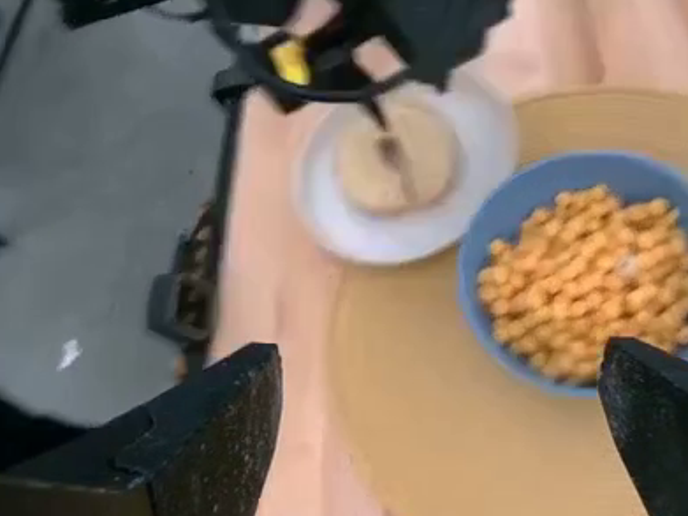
Depth of the spot at pixel (x=417, y=67) from the viewer?
=> That's 0.299 m.
Depth of the spot at pixel (x=308, y=224) from the viewer?
=> That's 0.467 m.
Depth of the spot at pixel (x=124, y=30) from the viewer?
=> That's 2.264 m.
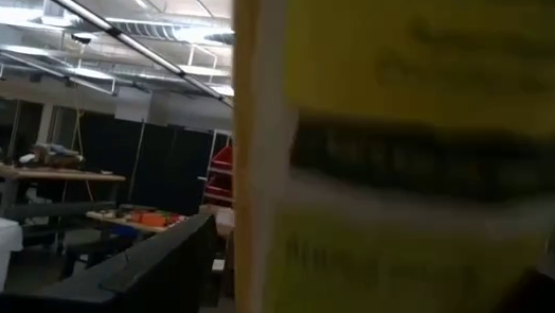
Depth of the spot at pixel (x=23, y=213) from the viewer?
=> That's 3.021 m.
Depth of the spot at pixel (x=68, y=24) from the viewer?
=> That's 4.483 m.
Depth of the spot at pixel (x=96, y=204) from the viewer?
=> That's 3.767 m.
